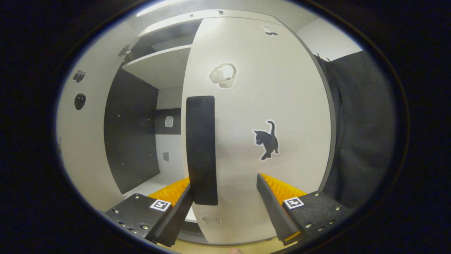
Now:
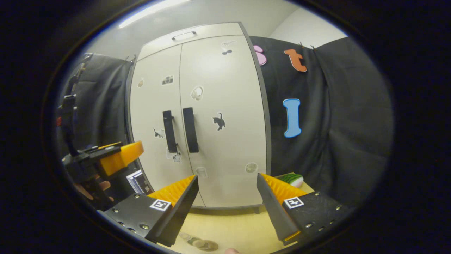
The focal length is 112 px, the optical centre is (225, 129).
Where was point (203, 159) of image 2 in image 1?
[219, 210]
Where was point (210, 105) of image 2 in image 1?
[253, 103]
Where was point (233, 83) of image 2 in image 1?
[290, 73]
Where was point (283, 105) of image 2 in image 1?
hidden
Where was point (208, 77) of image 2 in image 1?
[246, 53]
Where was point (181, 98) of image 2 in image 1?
[186, 81]
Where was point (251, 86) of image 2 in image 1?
[313, 84]
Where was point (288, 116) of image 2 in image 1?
hidden
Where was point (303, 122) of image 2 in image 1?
hidden
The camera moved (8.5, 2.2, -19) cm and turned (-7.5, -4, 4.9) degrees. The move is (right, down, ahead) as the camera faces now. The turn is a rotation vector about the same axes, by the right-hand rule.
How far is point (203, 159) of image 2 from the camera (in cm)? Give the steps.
In image 1: (219, 210)
Lens distortion: too large to triangulate
Estimated depth ~ 34.5 cm
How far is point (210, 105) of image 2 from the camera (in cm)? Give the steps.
In image 1: (253, 103)
Lens distortion: too large to triangulate
Estimated depth ~ 32.1 cm
